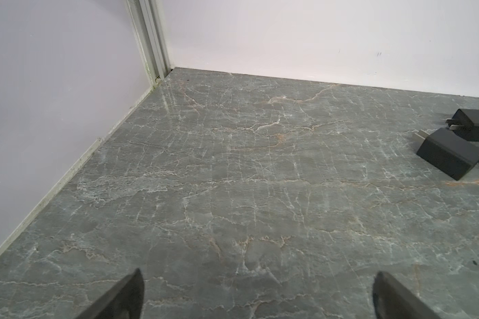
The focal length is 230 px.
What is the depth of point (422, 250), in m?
0.200
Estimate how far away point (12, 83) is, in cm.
23.3
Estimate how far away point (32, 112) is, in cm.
25.3
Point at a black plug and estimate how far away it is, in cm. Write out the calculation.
Pixel: (445, 149)
Edge pixels: (418, 132), (473, 167)
Size in pixels = sqrt((473 - 418)**2 + (167 - 132)**2) = 65 px
True size ~ 7.8 cm
Distance = focal length * true size / size in pixels = 230 * 7.8 / 65 = 27.6 cm
